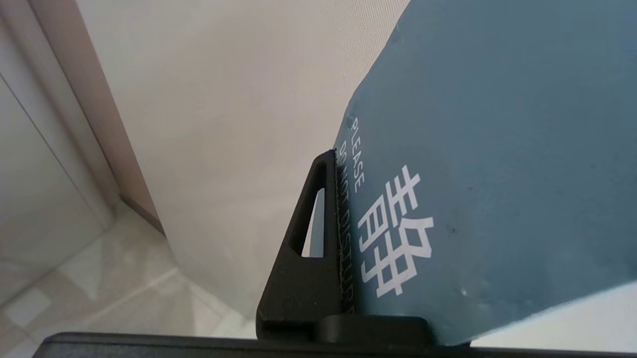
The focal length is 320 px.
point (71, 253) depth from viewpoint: 37.1 in
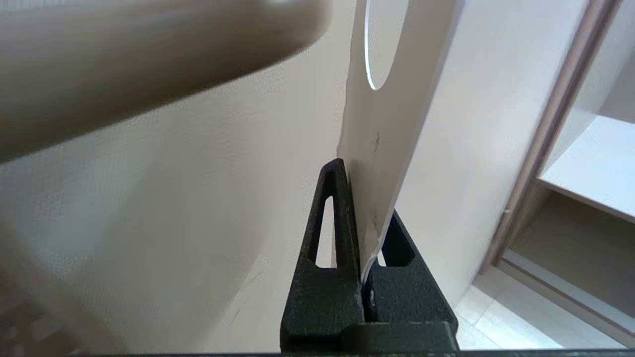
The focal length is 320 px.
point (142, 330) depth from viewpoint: 9.1 in
